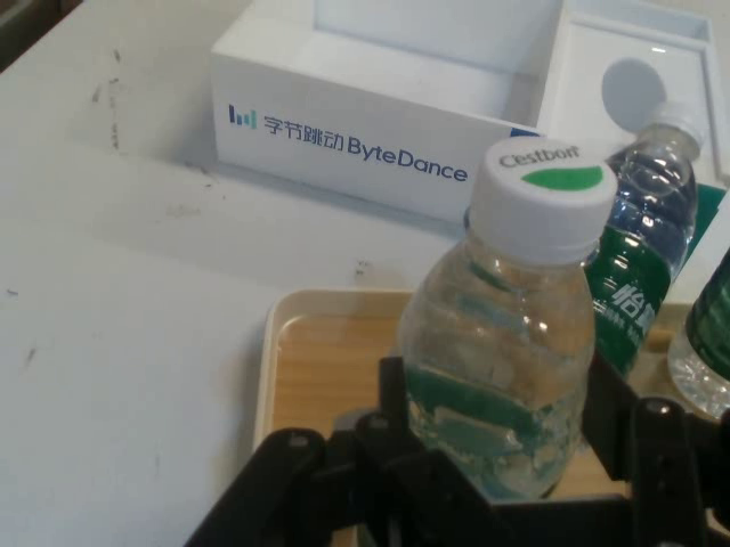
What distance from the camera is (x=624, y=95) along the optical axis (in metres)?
0.428

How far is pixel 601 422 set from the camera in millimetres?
162

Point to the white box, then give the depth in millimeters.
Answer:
(342,125), 408 millimeters

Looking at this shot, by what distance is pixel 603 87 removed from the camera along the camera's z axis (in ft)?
1.416

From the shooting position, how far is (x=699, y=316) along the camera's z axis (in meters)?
0.337

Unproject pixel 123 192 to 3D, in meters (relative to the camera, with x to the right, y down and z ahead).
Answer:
(-0.148, -0.049, 0.424)

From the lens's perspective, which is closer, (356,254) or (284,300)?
(284,300)

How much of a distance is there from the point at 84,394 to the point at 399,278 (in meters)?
0.177

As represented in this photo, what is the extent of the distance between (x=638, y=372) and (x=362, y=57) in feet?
1.084

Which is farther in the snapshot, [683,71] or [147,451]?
[683,71]

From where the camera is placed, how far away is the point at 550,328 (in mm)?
161

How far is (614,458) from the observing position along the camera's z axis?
15.7 cm

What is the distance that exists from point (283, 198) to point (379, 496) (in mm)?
330

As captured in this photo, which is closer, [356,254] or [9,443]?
[9,443]

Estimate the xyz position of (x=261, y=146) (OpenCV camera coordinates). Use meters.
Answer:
(-0.066, -0.079, 0.435)

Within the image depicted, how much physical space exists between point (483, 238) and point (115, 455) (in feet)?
0.729

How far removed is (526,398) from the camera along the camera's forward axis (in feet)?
0.539

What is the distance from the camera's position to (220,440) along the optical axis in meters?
0.319

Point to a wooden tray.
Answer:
[321,365]

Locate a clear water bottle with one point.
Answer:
[501,343]
